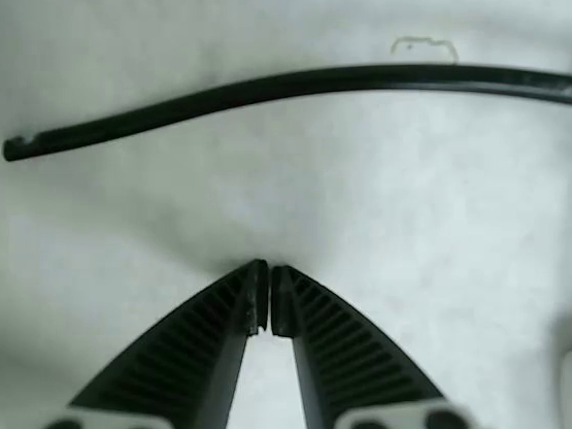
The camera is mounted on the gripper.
<question>Say how far the point at [419, 270] is from the point at [77, 94].
1. 154 mm 2. 91 mm</question>
<answer>2. 91 mm</answer>
<question>Find the distance between the point at [258, 220] and the camera.
1. 114 mm 2. 209 mm 3. 34 mm 4. 63 mm</question>
<answer>1. 114 mm</answer>
<question>Distance of the point at [419, 270] from the lens?
1. 119 mm 2. 191 mm</question>
<answer>1. 119 mm</answer>
<question>Which of the point at [495, 295] and the point at [31, 58] is at the greater distance from the camera?
1. the point at [495, 295] 2. the point at [31, 58]</question>
<answer>1. the point at [495, 295]</answer>
<question>Give me the depth of the point at [183, 200].
1. 200 mm 2. 113 mm</question>
<answer>2. 113 mm</answer>
<question>Please estimate how far the point at [345, 125] lies from the point at [183, 200].
1. 196 mm 2. 91 mm 3. 420 mm 4. 42 mm</question>
<answer>4. 42 mm</answer>
<question>From where this photo was taken, how far away is the point at [77, 94]?
1. 102 mm 2. 158 mm 3. 66 mm</question>
<answer>1. 102 mm</answer>
<question>Distance of the point at [345, 125] from camera < 200 mm?
1. Yes 2. No</question>
<answer>1. Yes</answer>
